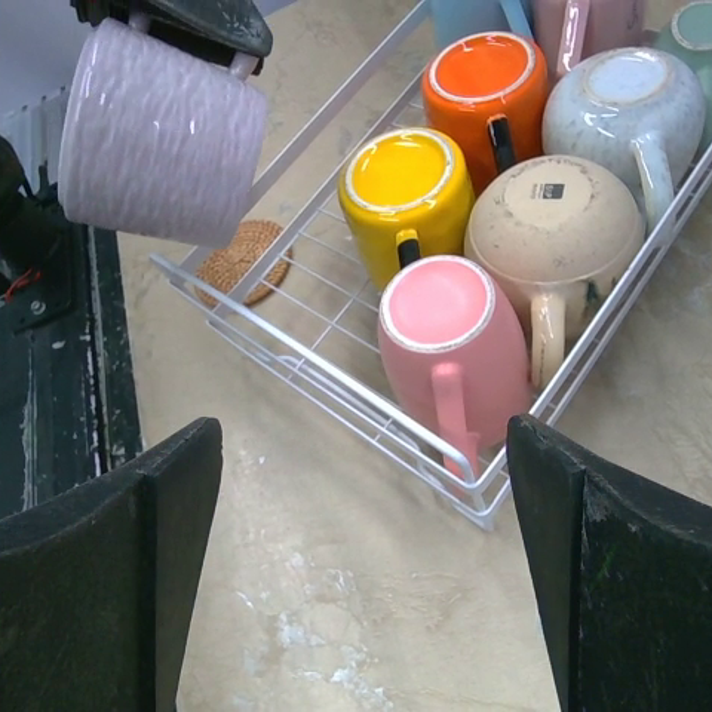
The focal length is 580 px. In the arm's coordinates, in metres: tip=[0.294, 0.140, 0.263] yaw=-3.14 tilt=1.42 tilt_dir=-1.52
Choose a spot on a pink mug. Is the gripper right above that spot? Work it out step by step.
Pink mug: pixel (451, 341)
Going straight down, the gripper lands at: (479, 582)
Offset right in the picture: about 0.012 m, after correcting for the viewing angle (in raw pixels, the point is left of the landing spot)
Offset up in the picture: about 0.086 m
Picture right, in the arm's axes = (cos(yaw), sin(yaw)) = (cos(-3.14), sin(-3.14)) = (-1.000, -0.002)
Picture up, in the arm's axes = (-sin(yaw), cos(yaw)) = (0.002, -1.000)
Move = offset right * picture right + offset up * picture up = 0.012 * (-1.000, -0.002) + 0.086 * (0.002, -1.000) = (-0.012, -0.086) m
New position = tip + move = (0.294, 0.140) + (-0.012, -0.086) = (0.282, 0.054) m
Distance to move = sqrt((-0.012)^2 + (-0.086)^2) = 0.087 m
Lined up (within 0.02 m)? 0.087 >= 0.02, so no
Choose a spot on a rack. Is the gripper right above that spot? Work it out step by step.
Rack: pixel (303, 315)
Going straight down, the gripper lands at: (479, 582)
Offset right in the picture: about -0.128 m
Offset up in the picture: about 0.221 m
Picture right, in the arm's axes = (cos(yaw), sin(yaw)) = (cos(-3.14), sin(-3.14)) = (-1.000, -0.002)
Picture up, in the arm's axes = (-sin(yaw), cos(yaw)) = (0.002, -1.000)
Move = offset right * picture right + offset up * picture up = -0.128 * (-1.000, -0.002) + 0.221 * (0.002, -1.000) = (0.128, -0.221) m
New position = tip + move = (0.294, 0.140) + (0.128, -0.221) = (0.422, -0.081) m
Distance to move = sqrt(0.128^2 + (-0.221)^2) = 0.255 m
Lined up (within 0.02 m)? 0.255 >= 0.02, so no
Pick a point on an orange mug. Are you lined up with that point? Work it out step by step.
Orange mug: pixel (487, 82)
Going straight down, the gripper lands at: (479, 582)
Offset right in the picture: about 0.048 m
Offset up in the picture: about 0.287 m
Picture right, in the arm's axes = (cos(yaw), sin(yaw)) = (cos(-3.14), sin(-3.14)) = (-1.000, -0.002)
Picture up, in the arm's axes = (-sin(yaw), cos(yaw)) = (0.002, -1.000)
Move = offset right * picture right + offset up * picture up = 0.048 * (-1.000, -0.002) + 0.287 * (0.002, -1.000) = (-0.047, -0.287) m
New position = tip + move = (0.294, 0.140) + (-0.047, -0.287) = (0.247, -0.147) m
Distance to move = sqrt((-0.047)^2 + (-0.287)^2) = 0.291 m
Lined up (within 0.02 m)? 0.291 >= 0.02, so no
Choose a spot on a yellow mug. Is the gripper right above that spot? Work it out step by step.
Yellow mug: pixel (405, 189)
Going straight down, the gripper lands at: (479, 582)
Offset right in the picture: about -0.010 m
Offset up in the picture: about 0.207 m
Picture right, in the arm's axes = (cos(yaw), sin(yaw)) = (cos(-3.14), sin(-3.14)) = (-1.000, -0.002)
Picture up, in the arm's axes = (-sin(yaw), cos(yaw)) = (0.002, -1.000)
Move = offset right * picture right + offset up * picture up = -0.010 * (-1.000, -0.002) + 0.207 * (0.002, -1.000) = (0.010, -0.207) m
New position = tip + move = (0.294, 0.140) + (0.010, -0.207) = (0.304, -0.067) m
Distance to move = sqrt(0.010^2 + (-0.207)^2) = 0.207 m
Lined up (within 0.02 m)? 0.207 >= 0.02, so no
